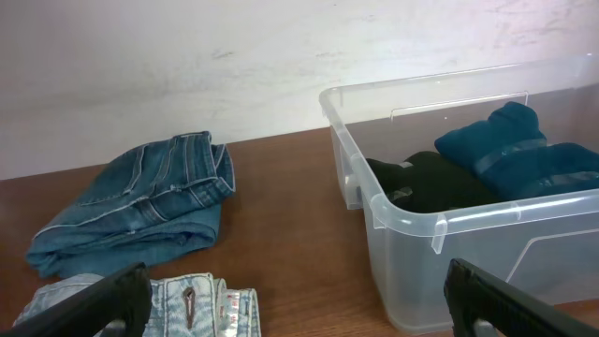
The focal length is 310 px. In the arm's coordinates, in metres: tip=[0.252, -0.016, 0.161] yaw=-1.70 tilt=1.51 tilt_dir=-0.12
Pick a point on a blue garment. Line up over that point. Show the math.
Blue garment: at (142, 218)
Where the gripper would land: below the image
Error right in the image ≈ -0.192 m
Error up in the image ≈ 0.202 m
Image right, in the arm's axes = (cos(yaw), sin(yaw)) = (cos(-1.70), sin(-1.70)) = (-0.129, -0.992)
Image up, in the arm's axes = (-sin(yaw), cos(yaw)) = (0.992, -0.129)
Move = error right × image right + error up × image up = -0.192 × (-0.129, -0.992) + 0.202 × (0.992, -0.129) = (0.225, 0.164) m
New position = tip + move = (0.252, -0.016) + (0.225, 0.164) = (0.477, 0.148) m
Length of the move = √(0.225² + 0.164²) = 0.278 m
Lined up to begin with (within 0.02 m)? 0.278 ≥ 0.02, so no
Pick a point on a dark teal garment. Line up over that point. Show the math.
Dark teal garment: at (429, 186)
Where the gripper would land: below the image
Error right in the image ≈ 0.121 m
Error up in the image ≈ 0.196 m
Image right, in the arm's axes = (cos(yaw), sin(yaw)) = (cos(-1.70), sin(-1.70)) = (-0.129, -0.992)
Image up, in the arm's axes = (-sin(yaw), cos(yaw)) = (0.992, -0.129)
Move = error right × image right + error up × image up = 0.121 × (-0.129, -0.992) + 0.196 × (0.992, -0.129) = (0.179, -0.145) m
New position = tip + move = (0.252, -0.016) + (0.179, -0.145) = (0.431, -0.161) m
Length of the move = √(0.179² + (-0.145)²) = 0.230 m
Lined up to begin with (within 0.02 m)? 0.230 ≥ 0.02, so no
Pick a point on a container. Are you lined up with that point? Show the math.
Container: at (529, 238)
Where the gripper would land: below the image
Error right in the image ≈ 0.137 m
Error up in the image ≈ 0.077 m
Image right, in the arm's axes = (cos(yaw), sin(yaw)) = (cos(-1.70), sin(-1.70)) = (-0.129, -0.992)
Image up, in the arm's axes = (-sin(yaw), cos(yaw)) = (0.992, -0.129)
Move = error right × image right + error up × image up = 0.137 × (-0.129, -0.992) + 0.077 × (0.992, -0.129) = (0.059, -0.146) m
New position = tip + move = (0.252, -0.016) + (0.059, -0.146) = (0.311, -0.162) m
Length of the move = √(0.059² + (-0.146)²) = 0.157 m
Lined up (within 0.02 m)? 0.157 ≥ 0.02, so no
